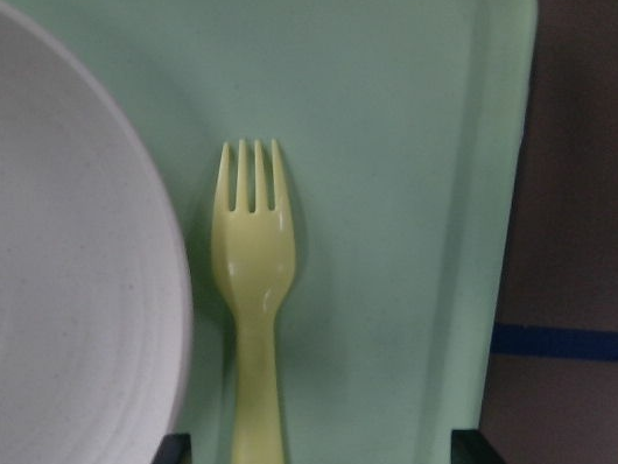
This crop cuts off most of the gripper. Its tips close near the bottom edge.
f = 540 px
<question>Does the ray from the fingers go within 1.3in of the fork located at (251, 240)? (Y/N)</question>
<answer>N</answer>
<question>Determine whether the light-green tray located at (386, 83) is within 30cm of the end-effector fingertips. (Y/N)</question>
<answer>Y</answer>
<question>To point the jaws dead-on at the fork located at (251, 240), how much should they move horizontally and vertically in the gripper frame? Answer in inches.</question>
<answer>left 0.8in, up 2.4in</answer>
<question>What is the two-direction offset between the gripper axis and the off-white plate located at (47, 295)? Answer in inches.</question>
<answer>left 3.4in, up 1.7in</answer>
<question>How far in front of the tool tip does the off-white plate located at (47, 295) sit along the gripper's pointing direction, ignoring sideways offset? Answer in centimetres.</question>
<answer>1.9cm</answer>
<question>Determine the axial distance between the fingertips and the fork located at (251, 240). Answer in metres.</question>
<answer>0.019m</answer>
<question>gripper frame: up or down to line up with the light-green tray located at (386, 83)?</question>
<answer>up</answer>
